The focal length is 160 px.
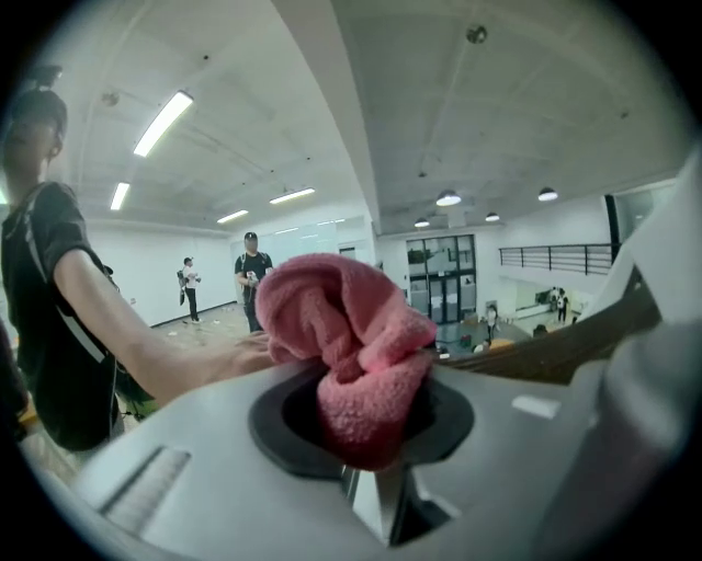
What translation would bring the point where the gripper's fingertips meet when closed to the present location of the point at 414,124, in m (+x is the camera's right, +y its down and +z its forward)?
(1.201, -2.944, 2.320)

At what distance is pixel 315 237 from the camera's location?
479.6 cm

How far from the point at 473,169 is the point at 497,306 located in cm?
661.1

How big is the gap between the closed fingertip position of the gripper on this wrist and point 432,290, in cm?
838.8

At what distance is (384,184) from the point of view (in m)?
4.795

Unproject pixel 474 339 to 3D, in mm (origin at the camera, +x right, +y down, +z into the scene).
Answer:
(5019, 2735, 5555)

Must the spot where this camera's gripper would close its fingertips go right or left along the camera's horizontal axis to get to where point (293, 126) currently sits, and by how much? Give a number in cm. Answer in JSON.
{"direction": "left", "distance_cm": 105.6}

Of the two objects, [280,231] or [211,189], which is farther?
[280,231]

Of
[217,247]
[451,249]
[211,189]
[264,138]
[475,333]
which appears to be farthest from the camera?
[451,249]

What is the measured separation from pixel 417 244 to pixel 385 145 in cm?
518.1

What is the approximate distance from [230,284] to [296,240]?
3.188 meters

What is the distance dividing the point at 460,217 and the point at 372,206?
13.376ft

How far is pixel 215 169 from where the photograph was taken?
276.8cm

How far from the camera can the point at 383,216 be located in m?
7.106

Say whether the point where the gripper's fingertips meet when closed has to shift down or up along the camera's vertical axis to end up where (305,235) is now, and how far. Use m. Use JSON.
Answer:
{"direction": "up", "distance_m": 1.207}

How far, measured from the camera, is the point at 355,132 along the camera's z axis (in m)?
1.081

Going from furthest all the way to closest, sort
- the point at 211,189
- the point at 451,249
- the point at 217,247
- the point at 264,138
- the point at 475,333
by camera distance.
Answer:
the point at 451,249, the point at 475,333, the point at 217,247, the point at 211,189, the point at 264,138

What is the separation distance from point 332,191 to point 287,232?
1924 millimetres

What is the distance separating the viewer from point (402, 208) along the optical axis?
688.3cm

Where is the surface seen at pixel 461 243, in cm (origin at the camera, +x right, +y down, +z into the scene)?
(531.7, -140.6, 708.4)

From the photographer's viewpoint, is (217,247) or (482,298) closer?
(217,247)

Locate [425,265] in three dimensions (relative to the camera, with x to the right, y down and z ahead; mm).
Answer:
(3488, -332, 7449)

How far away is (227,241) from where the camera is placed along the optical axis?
5.301 metres

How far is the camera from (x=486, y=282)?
6.656 meters

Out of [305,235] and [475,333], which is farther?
[475,333]

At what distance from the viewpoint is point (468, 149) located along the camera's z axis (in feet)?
9.776

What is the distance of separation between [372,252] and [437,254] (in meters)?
4.546
